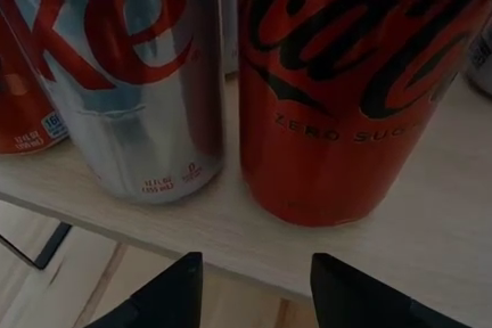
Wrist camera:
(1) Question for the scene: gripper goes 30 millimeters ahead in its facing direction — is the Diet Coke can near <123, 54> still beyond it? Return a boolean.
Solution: false
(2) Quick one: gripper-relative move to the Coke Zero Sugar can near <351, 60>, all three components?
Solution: Getting the fingertips onto the Coke Zero Sugar can near <351, 60> requires moving 18 millimeters right, 58 millimeters up and 9 millimeters back.
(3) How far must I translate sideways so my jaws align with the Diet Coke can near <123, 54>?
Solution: The arm's lateral step to align the jaws with the Diet Coke can near <123, 54> is 38 millimeters left.
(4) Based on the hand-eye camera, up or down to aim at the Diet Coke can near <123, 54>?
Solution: In the wrist camera image, pointing straight at the Diet Coke can near <123, 54> requires the gripper to move up.
